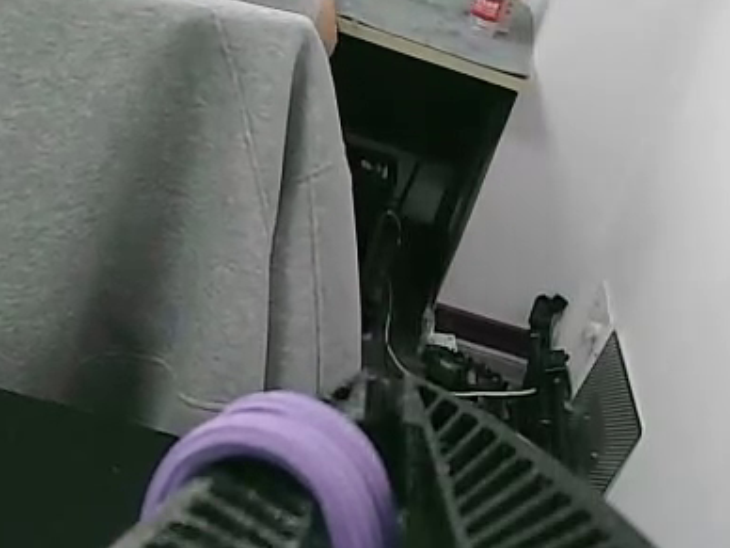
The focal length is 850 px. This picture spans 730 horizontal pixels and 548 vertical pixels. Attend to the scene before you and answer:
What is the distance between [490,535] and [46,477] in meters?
0.458

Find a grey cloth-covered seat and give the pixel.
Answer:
[81,176]

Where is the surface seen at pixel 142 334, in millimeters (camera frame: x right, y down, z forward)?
(-171, 46, 687)

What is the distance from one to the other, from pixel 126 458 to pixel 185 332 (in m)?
0.168

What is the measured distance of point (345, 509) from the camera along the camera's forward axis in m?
0.107

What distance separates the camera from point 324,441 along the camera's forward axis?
0.112 meters

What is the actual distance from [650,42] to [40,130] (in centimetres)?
129.7

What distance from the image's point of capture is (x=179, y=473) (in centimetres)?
11.5

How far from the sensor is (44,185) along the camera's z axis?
609mm

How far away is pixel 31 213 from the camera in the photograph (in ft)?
2.024

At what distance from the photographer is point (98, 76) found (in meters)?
0.586

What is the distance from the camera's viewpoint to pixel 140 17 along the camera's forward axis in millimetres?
577

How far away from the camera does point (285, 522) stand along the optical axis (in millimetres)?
104

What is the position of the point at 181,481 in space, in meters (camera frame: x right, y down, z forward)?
(-0.024, 0.027, 0.115)
